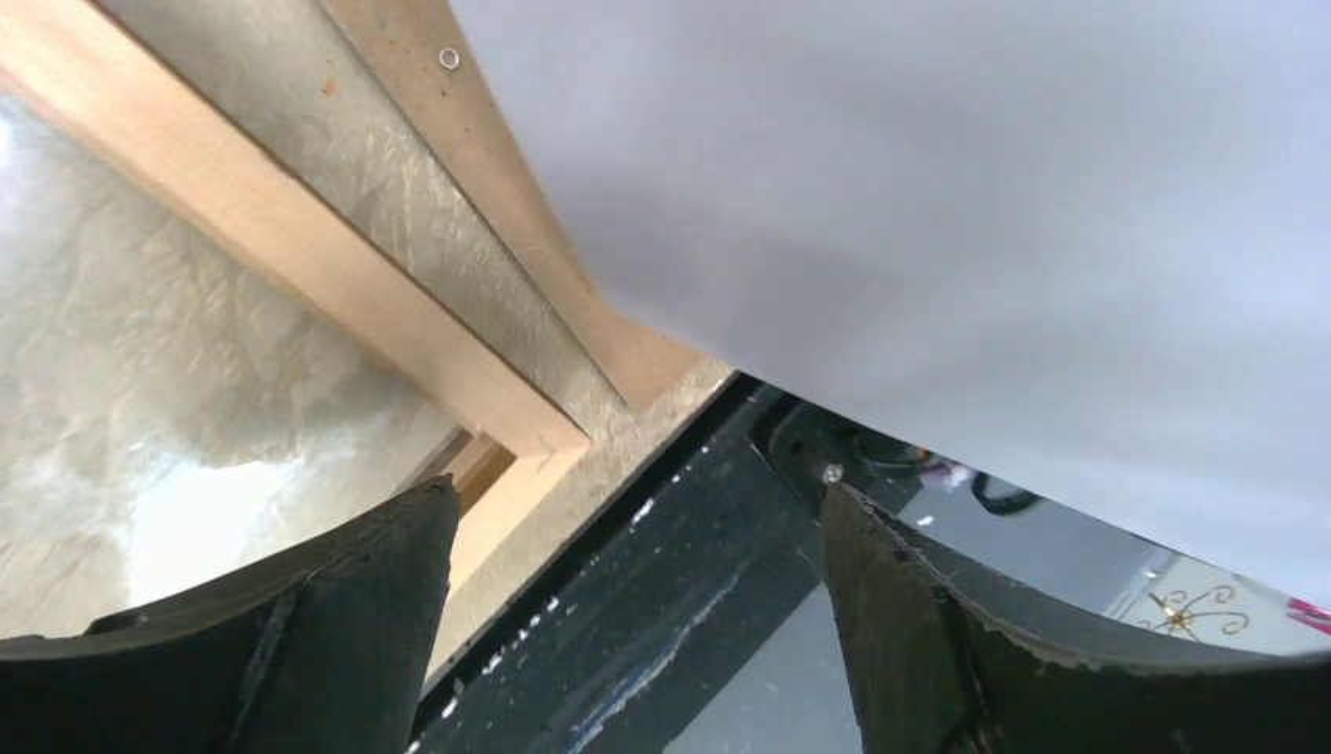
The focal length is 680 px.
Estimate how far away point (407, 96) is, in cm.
13.7
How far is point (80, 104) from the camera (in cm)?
10.5
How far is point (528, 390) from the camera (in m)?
0.166
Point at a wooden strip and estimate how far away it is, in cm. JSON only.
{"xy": [94, 82], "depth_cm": 10.5}
